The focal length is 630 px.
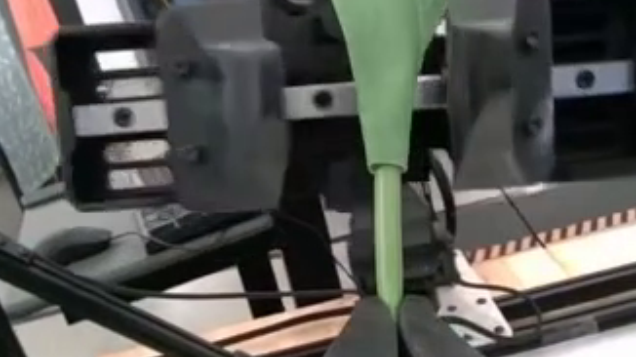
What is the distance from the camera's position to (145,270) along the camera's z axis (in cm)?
79.6

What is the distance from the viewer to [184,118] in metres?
0.179

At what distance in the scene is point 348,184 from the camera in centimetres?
20.5

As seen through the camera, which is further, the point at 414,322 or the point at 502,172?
the point at 502,172

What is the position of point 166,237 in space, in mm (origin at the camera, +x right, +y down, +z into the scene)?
(-197, 78, 826)

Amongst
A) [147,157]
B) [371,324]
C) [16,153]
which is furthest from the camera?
[16,153]

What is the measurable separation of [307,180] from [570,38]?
9.3 cm

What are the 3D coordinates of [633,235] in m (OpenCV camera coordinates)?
(0.352, 0.064, 0.693)

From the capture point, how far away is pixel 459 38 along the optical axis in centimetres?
16.7

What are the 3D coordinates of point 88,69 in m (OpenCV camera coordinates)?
(-0.072, -0.034, 0.201)

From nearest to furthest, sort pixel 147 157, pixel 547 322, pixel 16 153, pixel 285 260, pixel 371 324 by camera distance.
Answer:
pixel 371 324 → pixel 147 157 → pixel 547 322 → pixel 285 260 → pixel 16 153

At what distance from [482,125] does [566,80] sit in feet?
0.134

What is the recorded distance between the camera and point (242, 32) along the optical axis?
177 millimetres

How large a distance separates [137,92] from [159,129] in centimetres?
1.7

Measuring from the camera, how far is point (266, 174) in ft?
0.580

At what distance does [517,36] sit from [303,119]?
0.067 metres

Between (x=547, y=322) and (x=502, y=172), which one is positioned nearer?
(x=502, y=172)

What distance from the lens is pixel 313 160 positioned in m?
0.203

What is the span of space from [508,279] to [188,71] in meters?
0.564

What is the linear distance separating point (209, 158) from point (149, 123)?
0.091 feet

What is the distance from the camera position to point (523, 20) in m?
0.175

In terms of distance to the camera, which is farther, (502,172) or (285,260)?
(285,260)

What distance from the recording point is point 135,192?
0.658 ft
